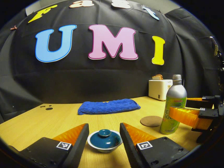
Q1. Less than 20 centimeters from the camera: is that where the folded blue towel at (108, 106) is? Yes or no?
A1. no

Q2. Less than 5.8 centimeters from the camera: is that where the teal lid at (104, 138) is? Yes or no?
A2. no

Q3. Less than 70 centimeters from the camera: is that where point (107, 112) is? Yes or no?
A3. yes

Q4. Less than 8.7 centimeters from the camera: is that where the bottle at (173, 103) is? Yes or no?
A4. no

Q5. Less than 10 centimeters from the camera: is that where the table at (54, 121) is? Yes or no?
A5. no

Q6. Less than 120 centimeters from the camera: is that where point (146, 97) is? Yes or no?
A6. yes

